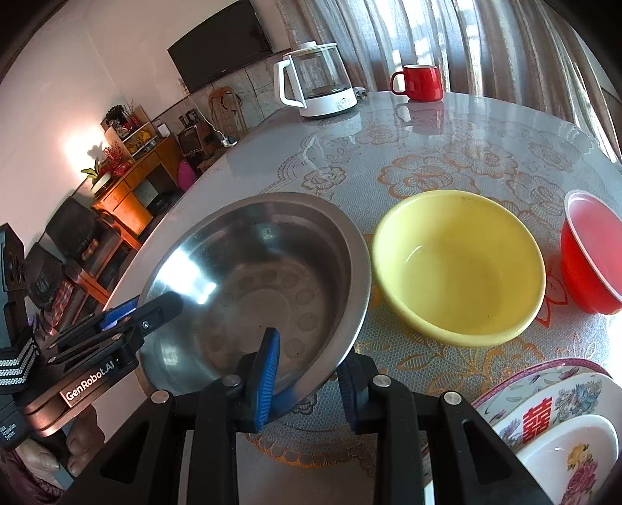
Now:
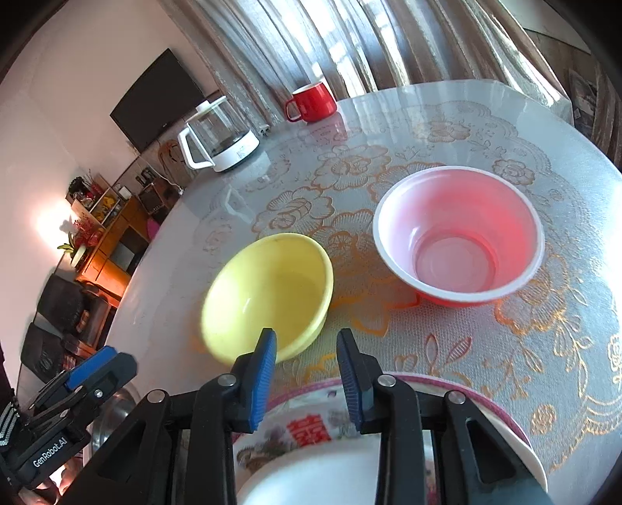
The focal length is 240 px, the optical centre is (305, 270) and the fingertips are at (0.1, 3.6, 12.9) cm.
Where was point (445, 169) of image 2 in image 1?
[593, 198]
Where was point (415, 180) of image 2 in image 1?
[579, 196]
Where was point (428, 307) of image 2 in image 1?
[574, 309]
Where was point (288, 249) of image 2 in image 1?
[470, 213]
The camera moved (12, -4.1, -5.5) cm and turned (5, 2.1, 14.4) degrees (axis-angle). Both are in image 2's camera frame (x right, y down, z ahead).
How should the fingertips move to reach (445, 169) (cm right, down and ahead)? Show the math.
Match in image 1: (593, 198)
Lens distortion: too large to triangulate
Depth ≈ 14.9 cm
Right of the camera ≈ 10.7 cm
Down from the camera ≈ -7.8 cm
From the fingertips = (right, down, depth) − fingertips = (10.7, -7.8, 14.9) − (0.1, 3.6, 12.9) = (10.6, -11.4, 2.0) cm
Between the fingers? no
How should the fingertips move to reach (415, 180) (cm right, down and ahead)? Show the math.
Match in image 1: (579, 196)
Lens distortion: too large to triangulate
Depth ≈ 15.8 cm
Right of the camera ≈ 8.3 cm
Down from the camera ≈ -6.8 cm
From the fingertips = (right, down, depth) − fingertips = (8.3, -6.8, 15.8) − (0.1, 3.6, 12.9) = (8.2, -10.4, 2.9) cm
Between the fingers? no
